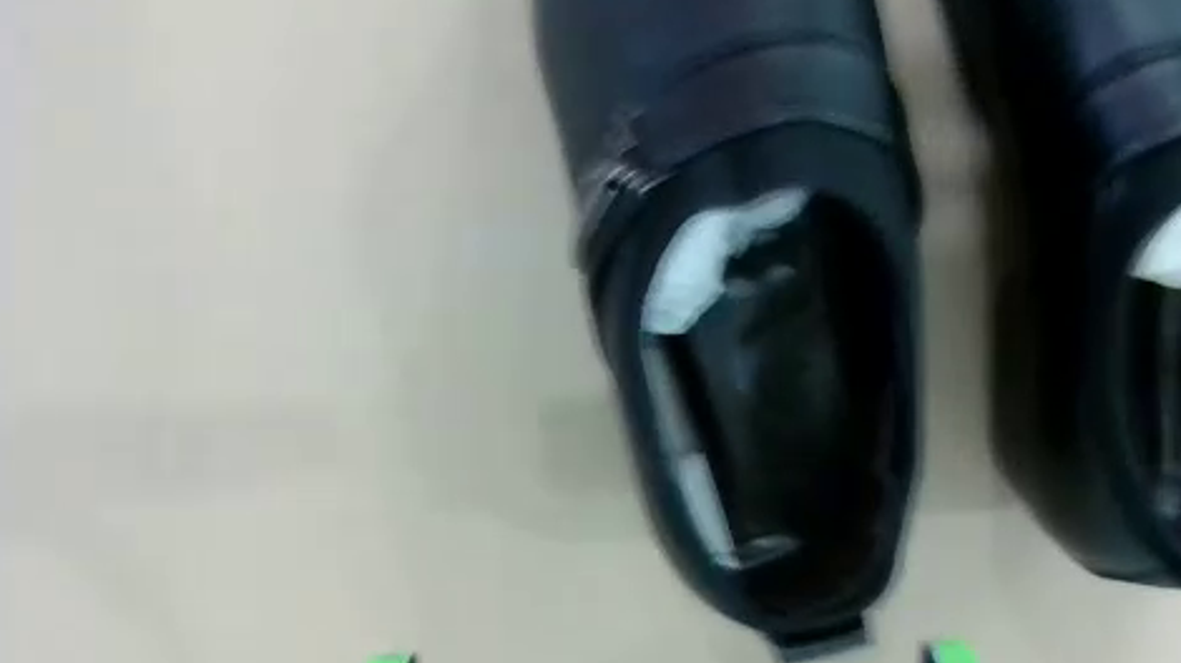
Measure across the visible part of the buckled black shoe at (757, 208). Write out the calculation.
True size ≈ 7.7 cm
Endpoints: (577, 243), (915, 179)
Size in pixels = √((915 - 577)² + (243 - 179)²) = 344 px
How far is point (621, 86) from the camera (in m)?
0.201
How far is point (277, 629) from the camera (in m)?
0.302
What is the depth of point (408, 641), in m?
0.305
